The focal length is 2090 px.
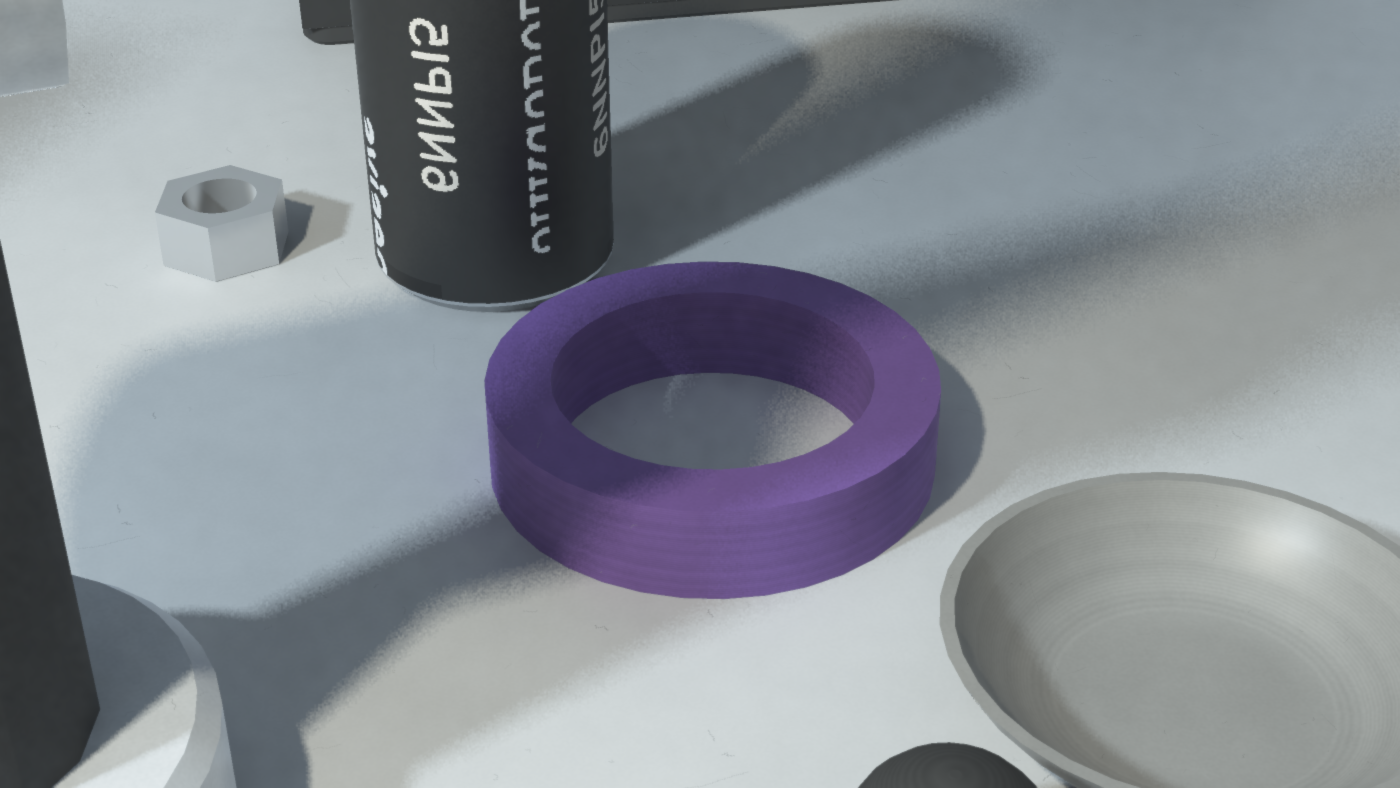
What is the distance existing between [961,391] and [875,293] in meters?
0.052

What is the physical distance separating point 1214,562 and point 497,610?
15.6 cm

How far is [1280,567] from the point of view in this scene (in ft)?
1.478

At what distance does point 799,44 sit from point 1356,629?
0.334m

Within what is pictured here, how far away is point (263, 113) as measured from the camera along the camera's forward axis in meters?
0.663

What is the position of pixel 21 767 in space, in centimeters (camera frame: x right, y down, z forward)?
(-11.5, 6.3, 35.4)

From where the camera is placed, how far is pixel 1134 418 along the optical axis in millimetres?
519

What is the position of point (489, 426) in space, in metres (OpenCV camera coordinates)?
(-0.049, 0.007, 0.483)

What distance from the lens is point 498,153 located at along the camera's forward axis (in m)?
0.532

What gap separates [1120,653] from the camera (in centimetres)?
43.9

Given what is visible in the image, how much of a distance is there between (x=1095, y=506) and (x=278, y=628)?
0.179 m

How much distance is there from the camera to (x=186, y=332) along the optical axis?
0.553 m

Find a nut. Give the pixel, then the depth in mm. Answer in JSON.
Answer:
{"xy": [222, 223], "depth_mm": 568}

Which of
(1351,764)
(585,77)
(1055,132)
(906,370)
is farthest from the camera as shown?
(1055,132)

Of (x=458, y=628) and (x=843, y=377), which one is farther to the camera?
(x=843, y=377)

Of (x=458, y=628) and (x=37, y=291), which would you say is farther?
(x=37, y=291)

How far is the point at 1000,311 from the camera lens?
56.2 centimetres

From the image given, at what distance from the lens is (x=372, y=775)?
0.415m
